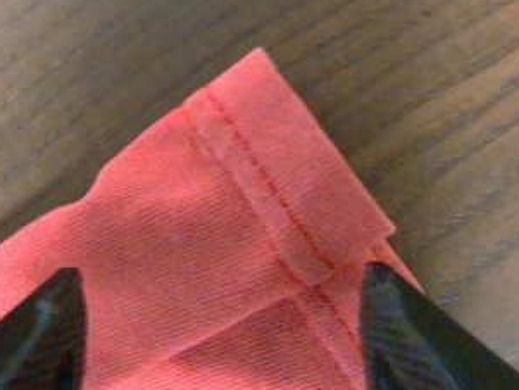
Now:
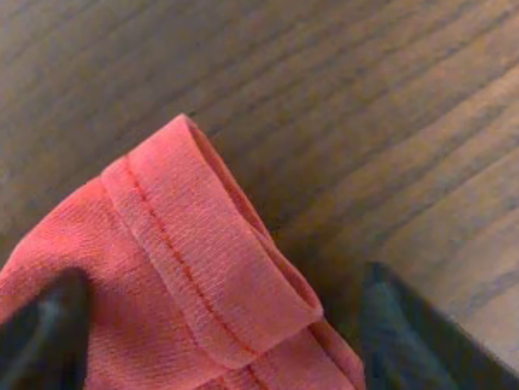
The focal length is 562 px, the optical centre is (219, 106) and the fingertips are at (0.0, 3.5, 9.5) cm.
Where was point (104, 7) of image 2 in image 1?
out of view
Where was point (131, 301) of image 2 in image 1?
[212, 219]
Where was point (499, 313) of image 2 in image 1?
out of view
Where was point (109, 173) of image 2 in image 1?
[192, 102]
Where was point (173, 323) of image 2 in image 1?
[254, 240]
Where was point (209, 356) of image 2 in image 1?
[288, 268]
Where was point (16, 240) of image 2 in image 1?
[99, 167]
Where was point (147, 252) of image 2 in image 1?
[231, 171]
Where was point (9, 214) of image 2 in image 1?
[92, 141]
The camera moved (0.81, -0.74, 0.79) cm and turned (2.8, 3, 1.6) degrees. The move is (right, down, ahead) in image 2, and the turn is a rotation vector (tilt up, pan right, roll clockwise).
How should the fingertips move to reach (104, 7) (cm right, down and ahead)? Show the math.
Same point in image 1: out of view, so can't triangulate
Estimated depth ≈ 11.4 cm
Right of the camera = (x - centre x) × depth / focal length = (104 - 219) × 11.4 / 562 = -2.3 cm
Down from the camera = (y - centre y) × depth / focal length = (7 - 106) × 11.4 / 562 = -2.0 cm
From the fingertips = (right, down, depth) - fingertips = (-2.3, -2.0, 11.4) - (0.0, 3.5, 9.5) = (-2.3, -5.5, 1.9) cm
Would the fingertips close on that exact spot? no
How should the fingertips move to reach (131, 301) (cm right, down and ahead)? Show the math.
Same point in image 1: (212, 219)
Lens distortion: small
Without the rotation = (212, 219) rotated by (-2.8, -3, -1.6) degrees = (186, 249)
Parallax in x = 186 - 131 = 55 px
Pixels from centre = 186 - 219 = -33 px
Depth = (focal length × move right - pixels from centre × move ahead) / parallax = (562 × 0.81 - (-33) × 0.79) / 55 = (455.22 - (-26.07)) / 55 = 481.29 / 55 = 8.8 cm
Right of the camera = (x - centre x) × depth / focal length = (131 - 219) × 8.8 / 562 = -1.4 cm
Down from the camera = (y - centre y) × depth / focal length = (301 - 106) × 8.8 / 562 = 3.1 cm
From the fingertips = (right, down, depth) - fingertips = (-1.4, 3.1, 8.8) - (0.0, 3.5, 9.5) = (-1.4, -0.4, -0.7) cm
Would the fingertips close on that exact spot? yes
